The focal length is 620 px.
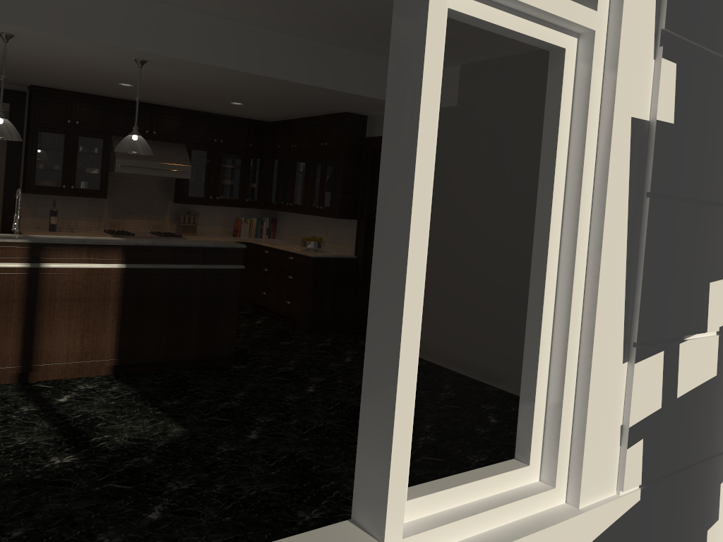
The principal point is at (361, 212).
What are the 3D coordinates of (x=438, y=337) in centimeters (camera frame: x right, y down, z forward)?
(77, 126, 623)

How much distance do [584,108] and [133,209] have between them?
23.6 ft

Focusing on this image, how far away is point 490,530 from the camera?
1.91 meters

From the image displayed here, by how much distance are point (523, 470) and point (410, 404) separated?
672 millimetres

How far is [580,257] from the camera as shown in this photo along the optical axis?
2098mm

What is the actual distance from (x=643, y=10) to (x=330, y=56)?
3.99 meters

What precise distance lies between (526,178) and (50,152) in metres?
5.46

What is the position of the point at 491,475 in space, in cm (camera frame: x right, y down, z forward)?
(42, 85, 201)

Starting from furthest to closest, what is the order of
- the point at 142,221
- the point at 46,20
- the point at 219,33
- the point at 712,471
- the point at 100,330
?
the point at 142,221
the point at 219,33
the point at 100,330
the point at 46,20
the point at 712,471

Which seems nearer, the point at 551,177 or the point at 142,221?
the point at 551,177

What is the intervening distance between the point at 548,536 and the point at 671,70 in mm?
1639

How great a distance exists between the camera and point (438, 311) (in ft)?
20.6

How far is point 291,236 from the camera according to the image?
8.84 m

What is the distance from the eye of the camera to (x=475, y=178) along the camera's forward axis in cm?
594

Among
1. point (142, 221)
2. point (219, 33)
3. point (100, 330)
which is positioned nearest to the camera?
point (100, 330)

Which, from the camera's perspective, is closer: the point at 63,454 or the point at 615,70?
the point at 615,70

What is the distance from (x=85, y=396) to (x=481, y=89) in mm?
4257

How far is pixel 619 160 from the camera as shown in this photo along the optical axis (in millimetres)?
2114

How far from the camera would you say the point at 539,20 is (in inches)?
78.7

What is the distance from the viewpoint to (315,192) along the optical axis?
7.79 meters

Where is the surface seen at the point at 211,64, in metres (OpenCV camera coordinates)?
(-1.25, -1.23, 5.20)

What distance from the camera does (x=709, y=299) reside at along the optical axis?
2.53 metres

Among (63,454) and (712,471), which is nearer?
(712,471)
